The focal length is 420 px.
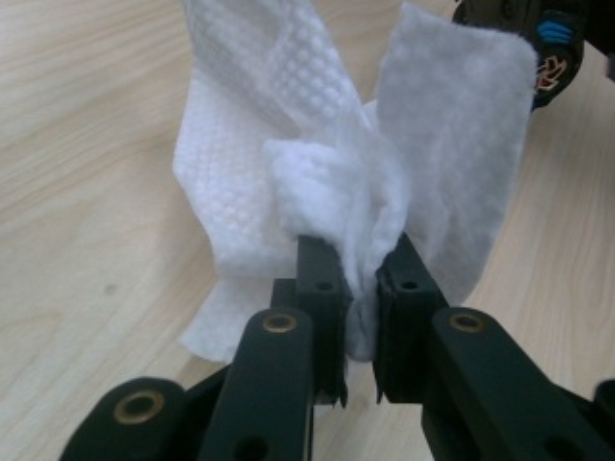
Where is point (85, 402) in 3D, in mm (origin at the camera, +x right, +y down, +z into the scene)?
(-58, 45, 108)

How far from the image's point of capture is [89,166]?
5.53 inches

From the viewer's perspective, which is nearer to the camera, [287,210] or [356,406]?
[287,210]

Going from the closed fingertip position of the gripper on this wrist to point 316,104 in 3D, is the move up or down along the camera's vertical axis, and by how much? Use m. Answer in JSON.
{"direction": "up", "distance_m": 0.039}

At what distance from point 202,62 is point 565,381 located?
0.18 meters

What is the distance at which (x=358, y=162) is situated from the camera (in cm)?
9.9

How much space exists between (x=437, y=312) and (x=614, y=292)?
0.19 meters

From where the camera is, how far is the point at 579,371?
0.573 ft

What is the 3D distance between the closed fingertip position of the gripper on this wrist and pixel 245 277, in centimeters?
2.8

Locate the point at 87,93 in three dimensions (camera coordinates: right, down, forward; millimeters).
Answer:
(-81, -51, 154)

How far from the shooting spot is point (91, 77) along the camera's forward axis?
158 millimetres

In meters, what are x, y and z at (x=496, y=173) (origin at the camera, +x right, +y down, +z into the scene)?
(0.040, -0.012, 0.088)

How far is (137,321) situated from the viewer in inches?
4.82

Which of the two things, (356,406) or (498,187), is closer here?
(498,187)

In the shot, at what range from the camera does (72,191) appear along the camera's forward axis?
134 millimetres

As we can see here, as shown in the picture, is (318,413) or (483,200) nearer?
(483,200)

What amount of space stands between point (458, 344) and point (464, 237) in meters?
0.04

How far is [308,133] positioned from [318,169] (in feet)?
0.05

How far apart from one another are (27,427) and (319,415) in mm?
77

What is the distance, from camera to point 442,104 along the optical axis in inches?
3.42

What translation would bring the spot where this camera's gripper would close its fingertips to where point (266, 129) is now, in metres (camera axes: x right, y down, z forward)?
(-0.022, -0.037, 0.007)

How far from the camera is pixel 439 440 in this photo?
0.07m

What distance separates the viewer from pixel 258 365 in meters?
0.06

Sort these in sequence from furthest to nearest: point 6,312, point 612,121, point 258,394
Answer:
point 612,121, point 6,312, point 258,394

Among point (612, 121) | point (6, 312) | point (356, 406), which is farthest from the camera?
point (612, 121)

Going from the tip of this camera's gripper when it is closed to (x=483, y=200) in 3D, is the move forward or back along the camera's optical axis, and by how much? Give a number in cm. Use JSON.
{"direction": "back", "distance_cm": 2.3}

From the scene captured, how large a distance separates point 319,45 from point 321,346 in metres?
0.07
